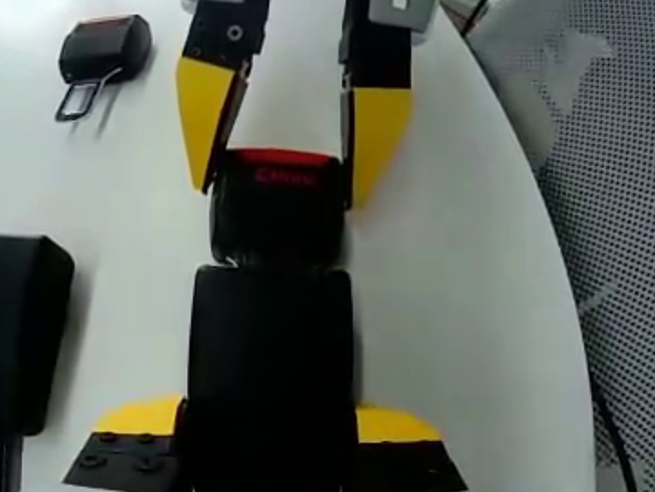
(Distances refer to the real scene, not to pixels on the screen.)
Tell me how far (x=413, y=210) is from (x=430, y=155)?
0.124ft

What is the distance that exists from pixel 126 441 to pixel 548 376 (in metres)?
0.168

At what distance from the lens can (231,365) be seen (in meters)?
0.098

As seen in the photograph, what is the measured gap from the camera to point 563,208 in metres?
0.208

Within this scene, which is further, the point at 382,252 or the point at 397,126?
the point at 382,252

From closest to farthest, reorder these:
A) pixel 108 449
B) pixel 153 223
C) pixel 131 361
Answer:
pixel 108 449 < pixel 131 361 < pixel 153 223

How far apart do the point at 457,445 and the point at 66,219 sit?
189 millimetres

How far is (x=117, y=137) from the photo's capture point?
0.538ft

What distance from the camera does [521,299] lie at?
0.539 feet

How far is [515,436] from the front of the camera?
13.5 cm

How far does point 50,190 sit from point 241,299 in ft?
0.380

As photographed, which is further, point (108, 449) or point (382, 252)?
point (382, 252)

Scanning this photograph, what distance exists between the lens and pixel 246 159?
0.137 meters

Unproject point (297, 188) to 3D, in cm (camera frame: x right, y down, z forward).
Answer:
(-1.0, -2.0, 13.4)

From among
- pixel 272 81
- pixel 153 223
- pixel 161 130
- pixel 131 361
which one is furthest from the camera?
pixel 272 81

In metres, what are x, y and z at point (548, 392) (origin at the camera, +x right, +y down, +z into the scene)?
(0.103, 0.067, 0.146)

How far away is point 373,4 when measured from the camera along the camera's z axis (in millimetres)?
115

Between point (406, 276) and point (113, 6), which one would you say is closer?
point (406, 276)

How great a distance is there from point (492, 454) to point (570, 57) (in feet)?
0.760

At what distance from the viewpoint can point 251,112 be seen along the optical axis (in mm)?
185

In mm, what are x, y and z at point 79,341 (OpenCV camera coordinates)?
(-92, 38, 120)

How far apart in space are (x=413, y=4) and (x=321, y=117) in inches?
3.36

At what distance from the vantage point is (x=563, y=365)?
0.503 ft
